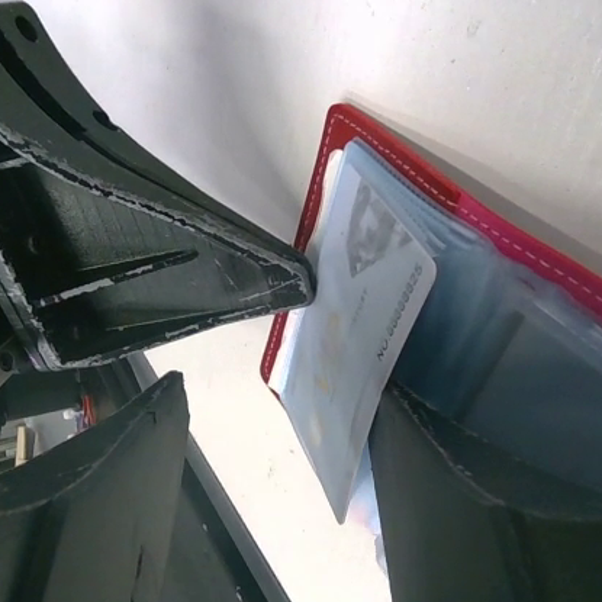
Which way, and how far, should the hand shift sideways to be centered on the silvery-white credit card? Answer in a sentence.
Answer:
The lateral shift required before the jaws line up with the silvery-white credit card is 2.5 cm right.
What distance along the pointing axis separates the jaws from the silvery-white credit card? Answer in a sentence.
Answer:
Measured along the approach axis, the fingertips are short of the silvery-white credit card by 1.8 cm.
